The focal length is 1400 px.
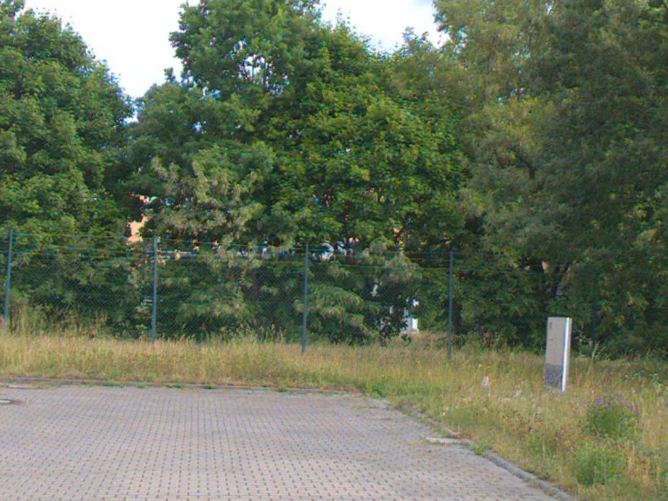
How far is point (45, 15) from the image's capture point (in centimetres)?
4141

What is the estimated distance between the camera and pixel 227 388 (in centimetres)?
2248

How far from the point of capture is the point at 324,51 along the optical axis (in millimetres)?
41900

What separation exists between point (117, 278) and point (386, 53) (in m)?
11.2

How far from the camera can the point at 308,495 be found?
1113 cm

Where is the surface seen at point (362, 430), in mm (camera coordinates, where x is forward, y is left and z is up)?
(16477, -335, -2017)

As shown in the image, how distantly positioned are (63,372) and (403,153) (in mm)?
18904

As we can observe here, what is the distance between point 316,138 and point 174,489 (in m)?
30.0

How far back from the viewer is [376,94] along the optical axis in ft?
138

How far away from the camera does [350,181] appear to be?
40040 millimetres

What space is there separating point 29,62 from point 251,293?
937cm

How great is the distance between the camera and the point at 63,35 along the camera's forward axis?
4179cm

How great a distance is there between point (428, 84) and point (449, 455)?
28.7m

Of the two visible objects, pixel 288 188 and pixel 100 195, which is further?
pixel 100 195

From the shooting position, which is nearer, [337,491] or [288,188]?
[337,491]

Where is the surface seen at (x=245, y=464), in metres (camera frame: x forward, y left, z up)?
(13.03, 0.83, -1.90)

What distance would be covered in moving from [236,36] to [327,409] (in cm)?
2354

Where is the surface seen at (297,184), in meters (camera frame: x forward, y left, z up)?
(40.33, 1.07, 1.81)

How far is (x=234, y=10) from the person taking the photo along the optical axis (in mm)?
41891

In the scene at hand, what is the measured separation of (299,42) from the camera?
41371 millimetres

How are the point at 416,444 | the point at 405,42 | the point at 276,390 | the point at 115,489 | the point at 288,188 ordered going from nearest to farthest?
1. the point at 115,489
2. the point at 416,444
3. the point at 276,390
4. the point at 288,188
5. the point at 405,42

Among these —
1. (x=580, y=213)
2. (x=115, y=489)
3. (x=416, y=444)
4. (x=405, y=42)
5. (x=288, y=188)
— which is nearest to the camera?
(x=115, y=489)
